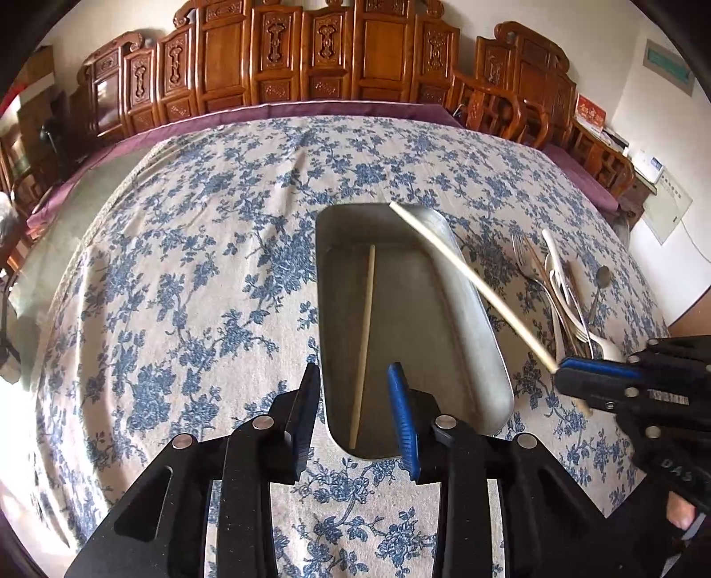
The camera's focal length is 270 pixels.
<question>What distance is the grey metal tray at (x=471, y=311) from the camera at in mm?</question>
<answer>About 205 mm.</answer>
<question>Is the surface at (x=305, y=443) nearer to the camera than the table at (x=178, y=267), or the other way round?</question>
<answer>Going with the surface at (x=305, y=443).</answer>
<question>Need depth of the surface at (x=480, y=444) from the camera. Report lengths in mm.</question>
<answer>Approximately 67 mm.</answer>
